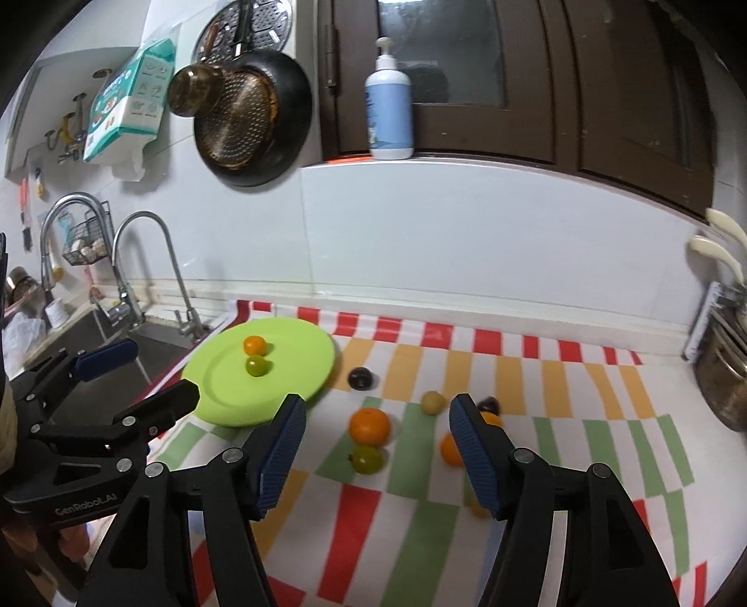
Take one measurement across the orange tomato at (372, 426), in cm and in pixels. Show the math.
True span ≈ 3.9 cm
Endpoints: (349, 423), (390, 429)
Apparent span = √((390 - 349)² + (429 - 423)²) = 41 px
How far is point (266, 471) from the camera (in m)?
0.070
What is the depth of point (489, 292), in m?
0.388
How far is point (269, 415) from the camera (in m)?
0.274
